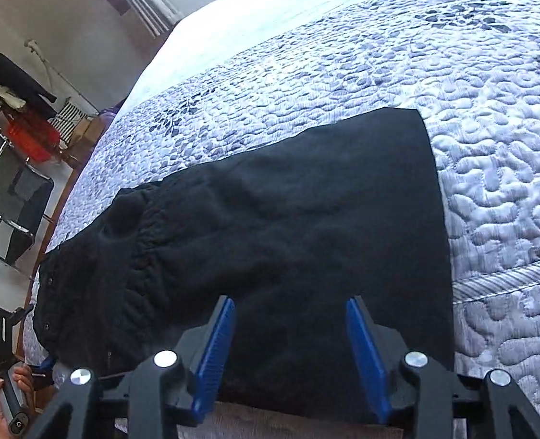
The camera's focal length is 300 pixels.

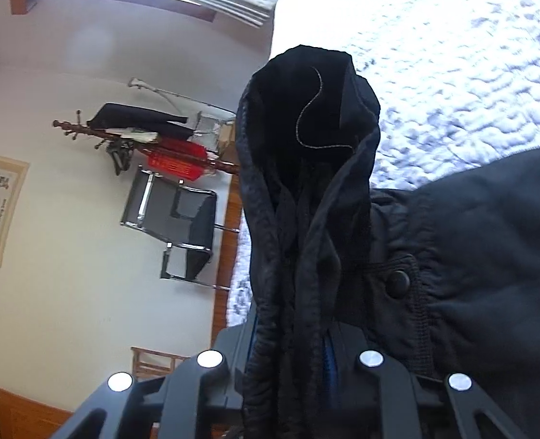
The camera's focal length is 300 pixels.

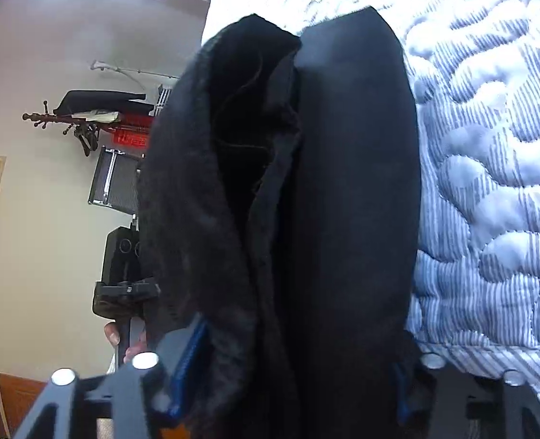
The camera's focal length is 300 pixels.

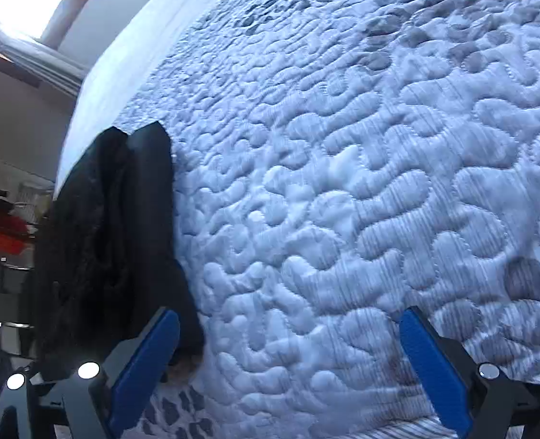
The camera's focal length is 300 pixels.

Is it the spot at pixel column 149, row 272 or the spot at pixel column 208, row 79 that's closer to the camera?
The nearer one is the spot at pixel column 149, row 272.
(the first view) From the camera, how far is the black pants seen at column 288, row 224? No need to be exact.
I'd estimate 0.21 m.
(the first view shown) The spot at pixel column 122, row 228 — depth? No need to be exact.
0.34 m, roughly.
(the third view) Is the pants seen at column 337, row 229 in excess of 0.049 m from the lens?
Yes
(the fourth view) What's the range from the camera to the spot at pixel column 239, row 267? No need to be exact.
Looks like 0.19 m.
